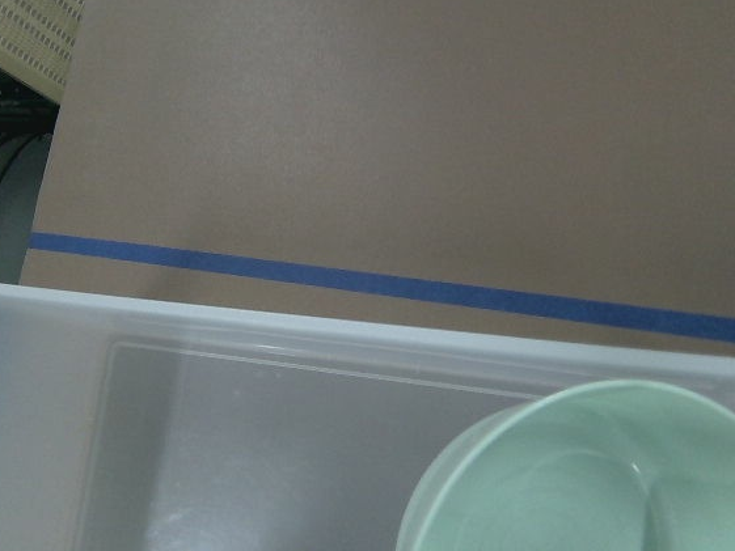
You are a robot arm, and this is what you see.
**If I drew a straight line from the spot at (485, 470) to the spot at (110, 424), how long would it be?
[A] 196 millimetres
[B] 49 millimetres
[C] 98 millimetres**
A

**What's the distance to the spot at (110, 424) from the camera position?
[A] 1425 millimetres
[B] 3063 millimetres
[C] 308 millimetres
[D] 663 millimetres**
C

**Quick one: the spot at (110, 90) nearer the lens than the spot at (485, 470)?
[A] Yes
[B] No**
B

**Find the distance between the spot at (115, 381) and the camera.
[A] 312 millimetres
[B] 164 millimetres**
A

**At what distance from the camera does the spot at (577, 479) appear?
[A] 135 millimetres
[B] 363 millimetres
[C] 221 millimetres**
C

